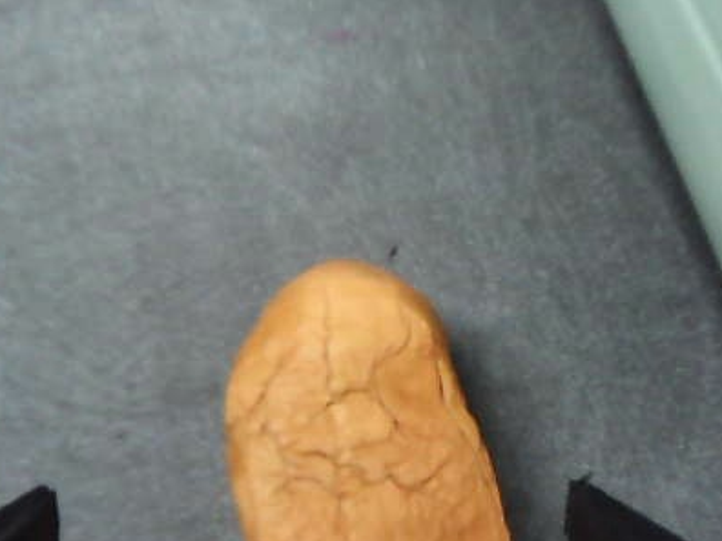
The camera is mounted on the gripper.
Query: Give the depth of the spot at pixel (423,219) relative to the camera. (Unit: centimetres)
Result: Roughly 21.7cm.
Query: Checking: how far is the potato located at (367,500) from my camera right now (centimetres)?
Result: Estimated at 14.4cm.
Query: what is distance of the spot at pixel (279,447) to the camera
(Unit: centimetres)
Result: 14.9cm from the camera.
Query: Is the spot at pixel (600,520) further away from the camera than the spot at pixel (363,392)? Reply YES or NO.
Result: NO
